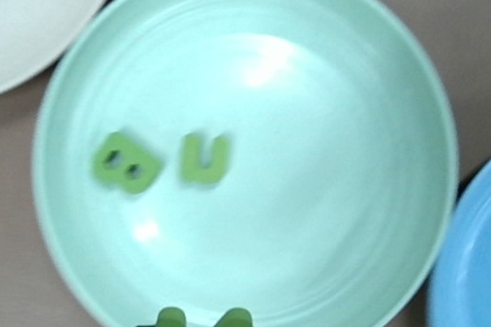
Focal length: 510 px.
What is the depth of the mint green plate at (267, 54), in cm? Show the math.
Actual size ≈ 19.6 cm
Edges: (39, 118), (454, 197)
Size in pixels = √((454 − 39)² + (197 − 118)²) = 422 px
Depth = focal length × actual size / size in pixels = 510 × 19.6 / 422 = 23.7 cm
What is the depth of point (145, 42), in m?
0.250
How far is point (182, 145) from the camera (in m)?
0.257
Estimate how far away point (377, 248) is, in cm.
25.5
